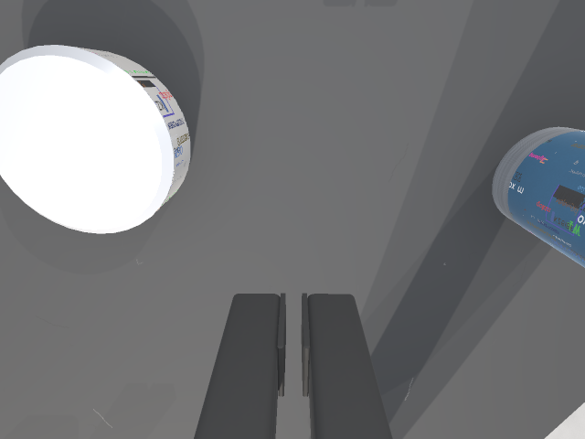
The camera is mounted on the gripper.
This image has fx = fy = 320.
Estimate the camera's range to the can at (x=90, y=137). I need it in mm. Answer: That's 142 millimetres.
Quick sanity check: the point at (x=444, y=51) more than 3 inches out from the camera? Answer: Yes.
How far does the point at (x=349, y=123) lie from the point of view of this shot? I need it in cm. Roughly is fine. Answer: 17 centimetres or so.
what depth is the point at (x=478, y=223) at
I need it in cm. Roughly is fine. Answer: It's about 20 centimetres away.
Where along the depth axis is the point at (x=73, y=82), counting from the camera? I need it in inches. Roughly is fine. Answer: I'd estimate 5 inches.
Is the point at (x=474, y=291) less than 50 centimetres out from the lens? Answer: Yes.
